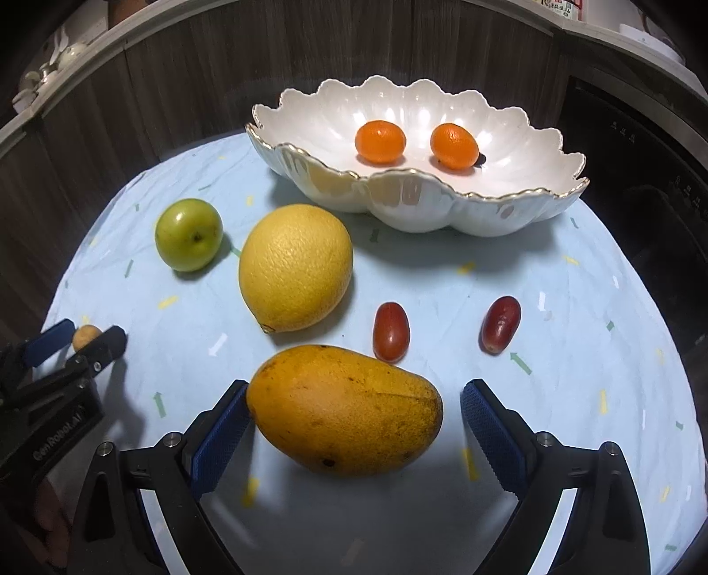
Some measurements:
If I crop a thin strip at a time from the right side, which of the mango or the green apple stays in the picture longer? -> the green apple
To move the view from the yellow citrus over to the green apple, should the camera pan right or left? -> left
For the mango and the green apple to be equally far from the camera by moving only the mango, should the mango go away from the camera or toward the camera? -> away from the camera
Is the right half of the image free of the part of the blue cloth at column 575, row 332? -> no
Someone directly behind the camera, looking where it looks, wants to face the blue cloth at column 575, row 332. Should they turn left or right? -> right
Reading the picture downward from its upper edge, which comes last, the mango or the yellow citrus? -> the mango
